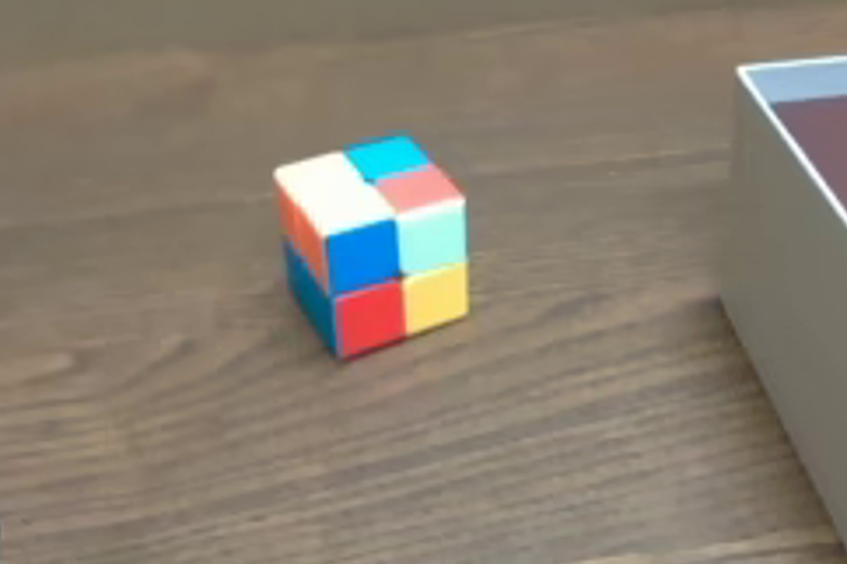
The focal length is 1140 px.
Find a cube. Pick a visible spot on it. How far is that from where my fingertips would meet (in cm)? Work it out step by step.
Where the fingertips would meet: pixel (543, 543), depth: about 9.5 cm
Cube: pixel (369, 201), depth: about 37.0 cm
Forward = object depth - fingertip depth = 37.0 - 9.5 = 27.5 cm
Right of the fingertips: about -6.0 cm
Down from the fingertips: about -1.4 cm
Distance = sqrt(forward^2 + right^2 + down^2) = sqrt(27.5^2 + (-6.0)^2 + (-1.4)^2) = 28.2 cm
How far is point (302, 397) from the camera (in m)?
0.36
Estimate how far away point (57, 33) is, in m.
0.58
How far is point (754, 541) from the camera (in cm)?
31.4
